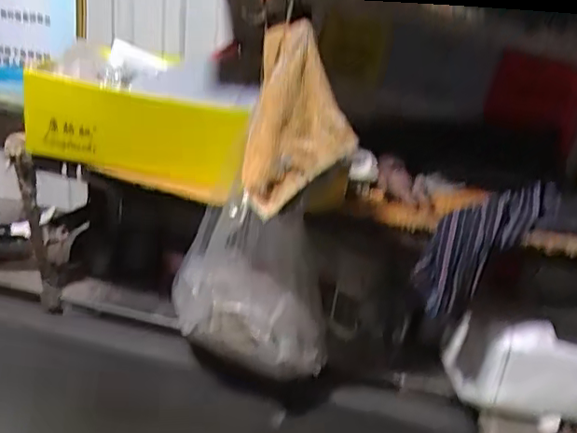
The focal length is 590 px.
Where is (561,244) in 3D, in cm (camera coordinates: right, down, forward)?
(35.1, 3.7, 76.0)

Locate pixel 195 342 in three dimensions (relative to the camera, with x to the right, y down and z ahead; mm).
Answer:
(-139, 188, 878)

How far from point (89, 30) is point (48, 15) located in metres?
0.188

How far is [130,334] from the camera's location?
970 millimetres

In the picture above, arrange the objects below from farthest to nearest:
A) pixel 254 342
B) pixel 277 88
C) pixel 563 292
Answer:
pixel 563 292 > pixel 254 342 > pixel 277 88

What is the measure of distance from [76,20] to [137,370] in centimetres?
53.9

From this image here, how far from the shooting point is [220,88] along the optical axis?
98.4cm

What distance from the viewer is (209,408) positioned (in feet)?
2.754

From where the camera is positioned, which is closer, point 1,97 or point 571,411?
point 571,411

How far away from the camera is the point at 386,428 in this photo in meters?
0.833

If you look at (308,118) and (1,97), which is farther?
(1,97)

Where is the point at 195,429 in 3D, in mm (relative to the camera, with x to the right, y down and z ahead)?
(-132, 302, 837)

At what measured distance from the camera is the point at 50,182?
0.987 metres

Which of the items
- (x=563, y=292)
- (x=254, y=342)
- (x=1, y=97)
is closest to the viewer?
(x=254, y=342)

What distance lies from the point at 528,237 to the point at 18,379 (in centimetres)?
76.3

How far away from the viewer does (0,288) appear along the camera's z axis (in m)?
1.009

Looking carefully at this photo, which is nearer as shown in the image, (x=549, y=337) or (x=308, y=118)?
(x=308, y=118)

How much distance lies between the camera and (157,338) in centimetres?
96.8

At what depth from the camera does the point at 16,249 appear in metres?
1.062

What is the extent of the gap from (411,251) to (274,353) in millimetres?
256

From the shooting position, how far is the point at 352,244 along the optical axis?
96.9cm

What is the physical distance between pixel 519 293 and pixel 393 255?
0.235 m

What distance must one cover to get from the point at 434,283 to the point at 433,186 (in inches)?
7.51
